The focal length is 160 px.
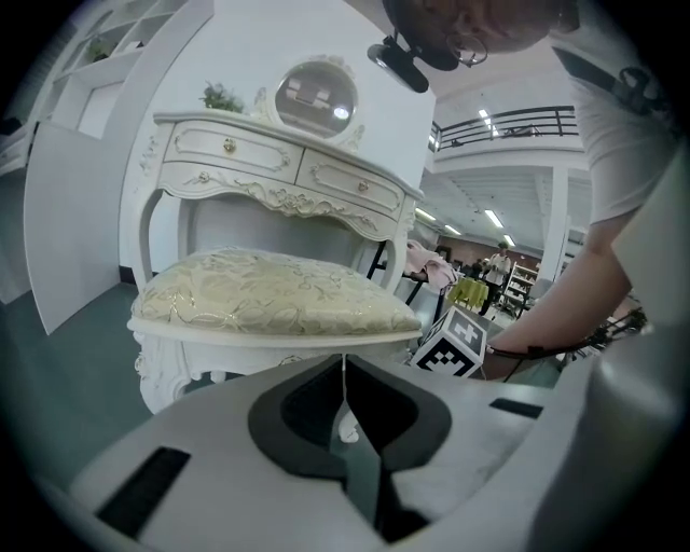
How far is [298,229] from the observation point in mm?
838

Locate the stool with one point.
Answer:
(271, 297)

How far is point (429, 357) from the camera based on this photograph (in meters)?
0.190

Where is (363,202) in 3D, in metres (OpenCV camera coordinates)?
(0.065, -0.253, 0.513)

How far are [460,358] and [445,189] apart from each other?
3.840 meters

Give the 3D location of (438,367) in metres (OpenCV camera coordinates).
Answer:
(0.124, 0.118, 0.182)

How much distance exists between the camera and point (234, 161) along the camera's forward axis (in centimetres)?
33.8

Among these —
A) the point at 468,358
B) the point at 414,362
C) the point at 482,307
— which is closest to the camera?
the point at 468,358

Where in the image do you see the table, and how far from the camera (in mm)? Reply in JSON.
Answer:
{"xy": [283, 165], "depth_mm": 402}

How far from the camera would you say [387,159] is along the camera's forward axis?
88.8 centimetres

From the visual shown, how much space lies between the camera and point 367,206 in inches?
20.52

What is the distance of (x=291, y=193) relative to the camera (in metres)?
0.435

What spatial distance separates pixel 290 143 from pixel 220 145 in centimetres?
19.6

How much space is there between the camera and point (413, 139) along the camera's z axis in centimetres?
91.7

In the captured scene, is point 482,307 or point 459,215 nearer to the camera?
point 482,307

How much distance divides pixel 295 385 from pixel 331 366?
2.8 centimetres

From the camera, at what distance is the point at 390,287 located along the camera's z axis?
687mm

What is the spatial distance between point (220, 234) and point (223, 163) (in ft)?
1.524

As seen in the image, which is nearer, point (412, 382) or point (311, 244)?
point (412, 382)
